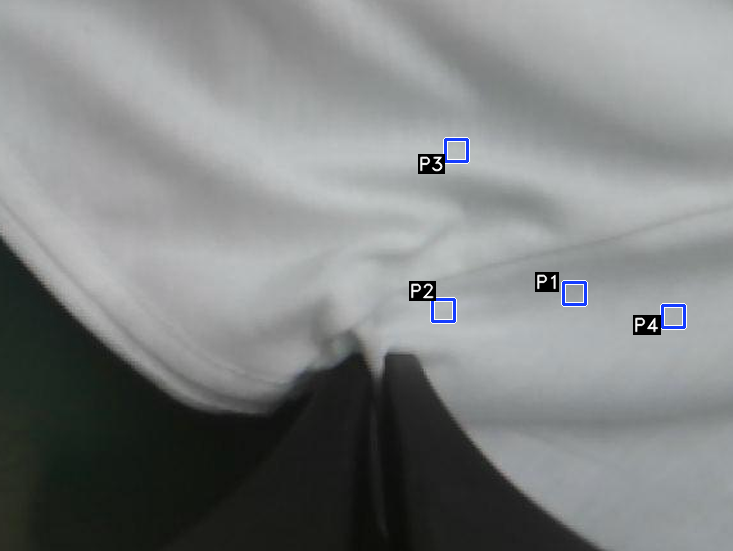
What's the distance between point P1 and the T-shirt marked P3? Point P1 and the T-shirt marked P3 are 3.8cm apart.
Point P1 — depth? Point P1 has a depth from the camera of 13.1cm.
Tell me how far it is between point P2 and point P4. The vector from point P2 to point P4 has a length of 4.9cm.
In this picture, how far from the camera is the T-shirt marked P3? The T-shirt marked P3 has a depth from the camera of 12.6cm.
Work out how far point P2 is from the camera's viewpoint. Point P2 has a depth from the camera of 12.6cm.
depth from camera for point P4 Point P4 sits 13.3cm from the camera.
